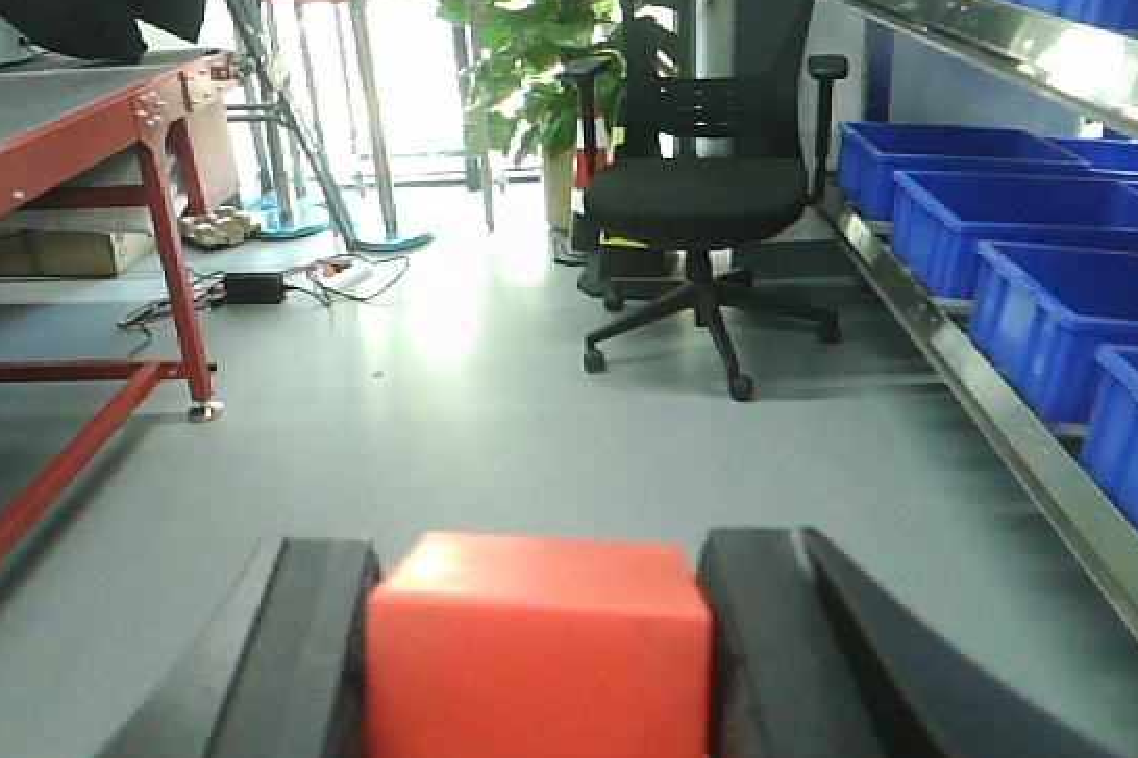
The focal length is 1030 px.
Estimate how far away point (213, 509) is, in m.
2.027
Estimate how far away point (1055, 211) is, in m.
2.086
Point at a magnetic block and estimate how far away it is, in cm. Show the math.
Location: (538, 665)
Endpoints: (367, 692), (705, 697)
Span in the image = √((705 − 367)² + (697 − 692)²) = 338 px
Physical span ≈ 2.9 cm
Distance from the camera = focal length × physical span ÷ span in the image = 1030 × 2.9 ÷ 338 = 8.8 cm
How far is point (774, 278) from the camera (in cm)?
294.8
